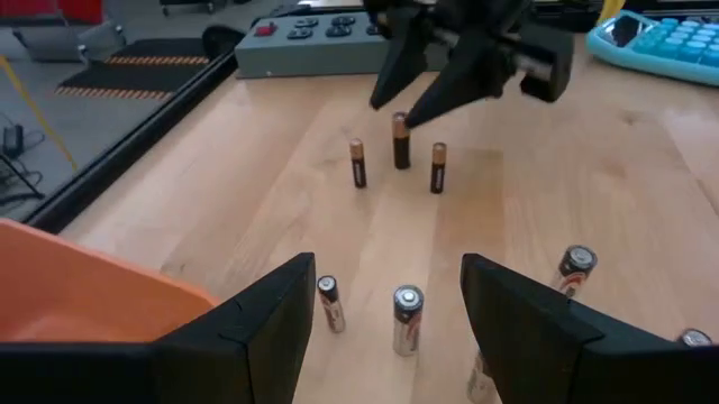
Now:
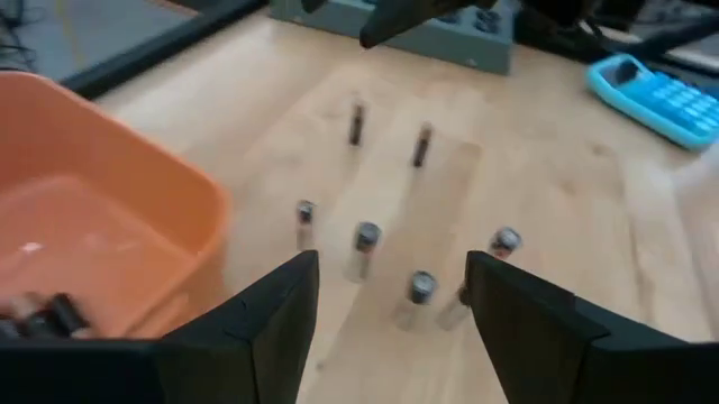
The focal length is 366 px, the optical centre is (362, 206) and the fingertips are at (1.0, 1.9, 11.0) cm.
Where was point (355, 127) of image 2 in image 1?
[358, 169]
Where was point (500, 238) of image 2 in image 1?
[570, 260]
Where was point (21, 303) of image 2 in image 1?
out of view
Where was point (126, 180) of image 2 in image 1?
[113, 305]
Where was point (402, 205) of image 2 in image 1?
[435, 243]
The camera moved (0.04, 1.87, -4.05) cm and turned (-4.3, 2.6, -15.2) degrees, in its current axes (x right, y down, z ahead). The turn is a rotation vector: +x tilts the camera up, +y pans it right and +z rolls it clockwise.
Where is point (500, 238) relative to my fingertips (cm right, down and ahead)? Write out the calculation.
In image 1: (570, 260)
Lens distortion: small
With the camera's turn undone = (570, 260) rotated by (4.3, -2.6, 15.2) degrees = (529, 280)
Shift in y = 280 - 238 = 42 px
Pixels from centre = 280 - 206 = 74 px
Depth = (focal length * move down - pixels from centre * move ahead) / shift = (366 * 1.87 - 74 * (-4.05)) / 42 = (684.42 - (-299.7)) / 42 = 984.12 / 42 = 23.4 cm
Right of the camera = (x - centre x) * depth / focal length = (500 - 362) * 23.4 / 366 = 8.8 cm
Down from the camera = (y - centre y) * depth / focal length = (238 - 206) * 23.4 / 366 = 2.0 cm
Offset = (right, down, depth) - fingertips = (8.8, 2.0, 23.4) - (1.0, 1.9, 11.0) = (7.8, 0.1, 12.4) cm
Between the fingers? no
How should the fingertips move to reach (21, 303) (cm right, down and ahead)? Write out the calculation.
In image 1: out of view, so can't triangulate
Depth by eye ≈ 20.6 cm
Right of the camera ≈ -19.4 cm
Down from the camera ≈ 5.6 cm
Offset = (right, down, depth) - fingertips = (-19.4, 5.6, 20.6) - (1.0, 1.9, 11.0) = (-20.4, 3.7, 9.6) cm
Between the fingers? no
